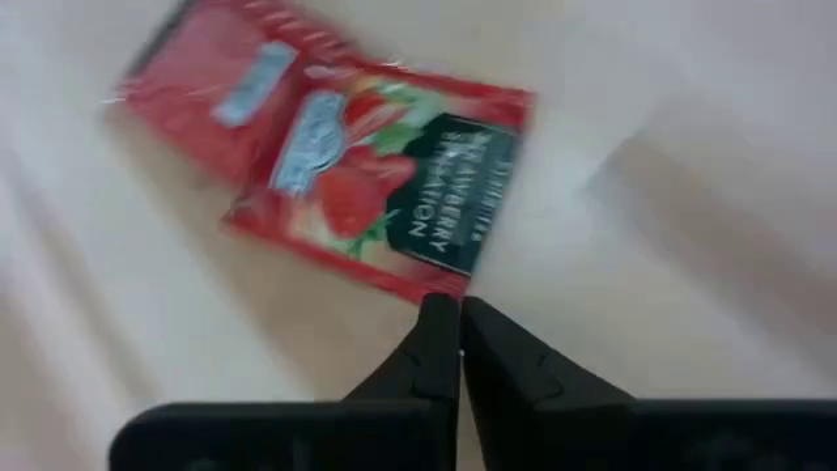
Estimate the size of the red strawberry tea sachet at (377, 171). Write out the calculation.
True size ≈ 6.2 cm
Edges: (339, 269), (417, 73)
Size in pixels = √((417 − 339)² + (269 − 73)²) = 211 px
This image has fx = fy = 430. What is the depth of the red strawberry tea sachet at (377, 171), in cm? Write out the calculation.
Depth = focal length × true size / size in pixels = 430 × 6.2 / 211 = 12.6 cm
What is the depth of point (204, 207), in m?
0.134
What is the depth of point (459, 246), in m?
0.111
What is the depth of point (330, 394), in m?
0.110
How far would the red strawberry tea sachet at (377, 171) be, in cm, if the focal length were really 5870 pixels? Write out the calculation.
Depth = focal length × true size / size in pixels = 5870 × 6.2 / 211 = 172.5 cm
